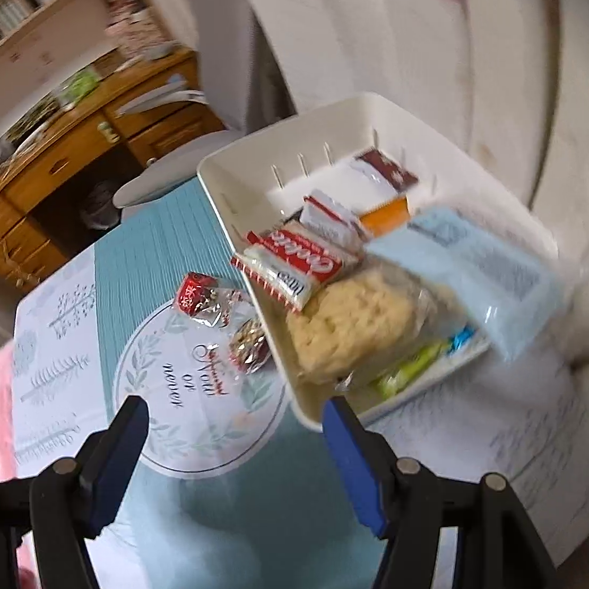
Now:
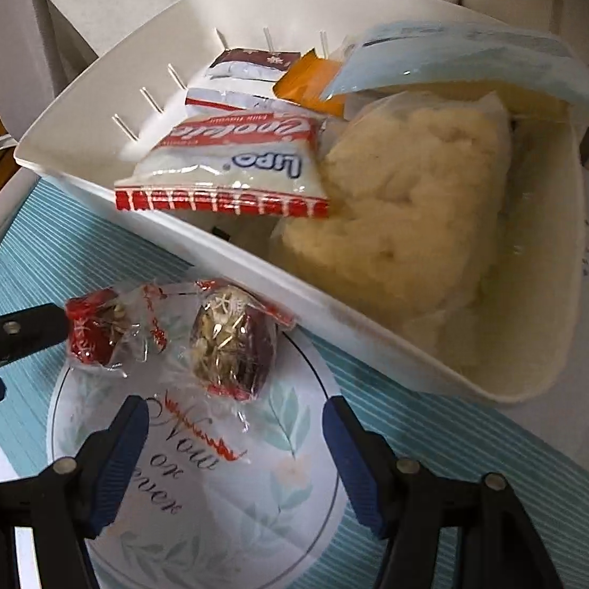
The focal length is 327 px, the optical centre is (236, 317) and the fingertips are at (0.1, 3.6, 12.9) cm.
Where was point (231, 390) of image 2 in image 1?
[239, 363]
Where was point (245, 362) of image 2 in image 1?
[251, 355]
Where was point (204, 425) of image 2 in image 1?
[220, 374]
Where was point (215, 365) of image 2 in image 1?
[238, 348]
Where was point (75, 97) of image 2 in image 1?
[252, 143]
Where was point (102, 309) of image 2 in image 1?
[206, 289]
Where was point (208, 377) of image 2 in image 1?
[233, 351]
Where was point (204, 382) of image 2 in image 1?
[231, 352]
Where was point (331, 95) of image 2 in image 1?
[365, 249]
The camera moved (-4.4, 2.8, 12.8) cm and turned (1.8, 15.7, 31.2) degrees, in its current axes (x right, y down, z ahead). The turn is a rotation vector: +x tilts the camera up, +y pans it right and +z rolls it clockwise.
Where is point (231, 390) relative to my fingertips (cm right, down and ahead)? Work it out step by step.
Match in image 1: (239, 363)
Lens distortion: small
Without the rotation = (239, 363) rotated by (-1.8, -15.7, -31.2) degrees = (179, 390)
Disparity in x = 179 - 231 = -52 px
Pixels from centre = 179 - 236 = -57 px
Depth = (focal length * move right - pixels from centre * move ahead) / disparity = (327 * (-4.4) - (-57) * 12.8) / (-52) = (-1438.8 - (-729.6)) / (-52) = -709.2 / (-52) = 13.6 cm
Right of the camera = (x - centre x) * depth / focal length = (231 - 236) * 13.6 / 327 = -0.2 cm
Down from the camera = (y - centre y) * depth / focal length = (390 - 317) * 13.6 / 327 = 3.0 cm
From the fingertips = (right, down, depth) - fingertips = (-0.2, 3.0, 13.6) - (0.1, 3.6, 12.9) = (-0.3, -0.6, 0.7) cm
Between the fingers? maybe
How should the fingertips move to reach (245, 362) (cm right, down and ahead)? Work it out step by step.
Match in image 1: (251, 355)
Lens distortion: small
Without the rotation = (251, 355) rotated by (-1.8, -15.7, -31.2) degrees = (185, 376)
Disparity in x = 185 - 245 = -60 px
Pixels from centre = 185 - 236 = -51 px
Depth = (focal length * move right - pixels from centre * move ahead) / disparity = (327 * (-4.4) - (-51) * 12.8) / (-60) = (-1438.8 - (-652.8)) / (-60) = -786 / (-60) = 13.1 cm
Right of the camera = (x - centre x) * depth / focal length = (245 - 236) * 13.1 / 327 = 0.4 cm
Down from the camera = (y - centre y) * depth / focal length = (362 - 317) * 13.1 / 327 = 1.8 cm
From the fingertips = (right, down, depth) - fingertips = (0.4, 1.8, 13.1) - (0.1, 3.6, 12.9) = (0.3, -1.8, 0.2) cm
Between the fingers? maybe
